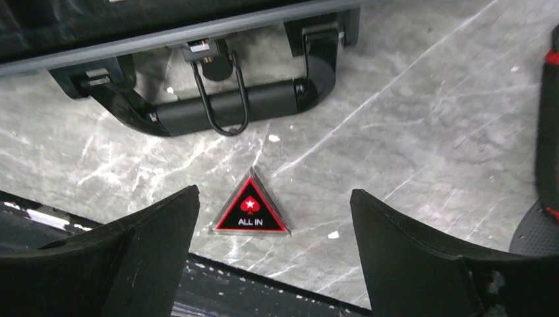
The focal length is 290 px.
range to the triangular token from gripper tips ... 92 mm.
